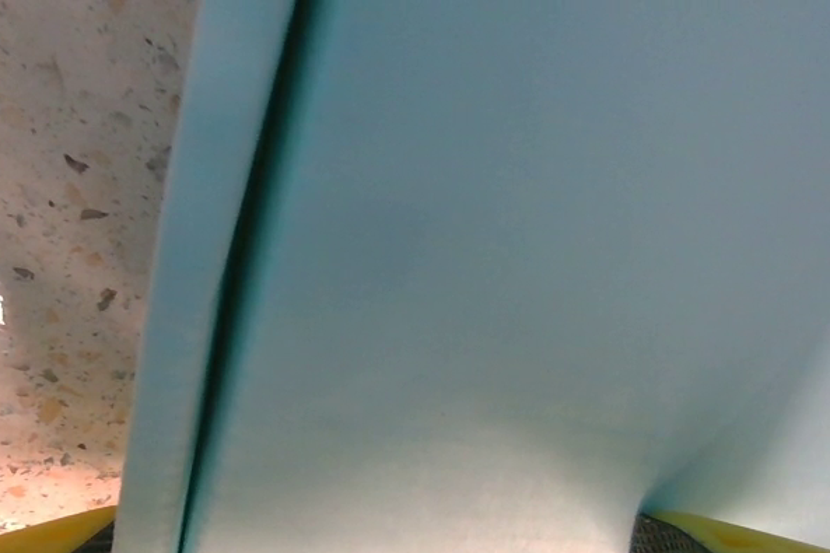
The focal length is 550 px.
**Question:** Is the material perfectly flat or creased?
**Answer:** Creased

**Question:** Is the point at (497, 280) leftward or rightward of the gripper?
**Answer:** Right

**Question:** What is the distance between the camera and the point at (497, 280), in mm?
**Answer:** Approx. 76 mm

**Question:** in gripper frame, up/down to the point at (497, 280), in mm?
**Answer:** 45 mm up

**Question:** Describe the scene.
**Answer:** A smooth, pale blue-grey sheet-like material fills most of the close-up view, with a dark crease running along its left side. A speckled, stone-like surface shows at the left edge. Yellow and black gripper tips peek in at the two bottom corners.

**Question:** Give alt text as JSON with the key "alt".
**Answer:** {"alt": "Close-up of a pale blue-grey material beside a speckled surface, with yellow and black gripper tips at the bottom corners"}

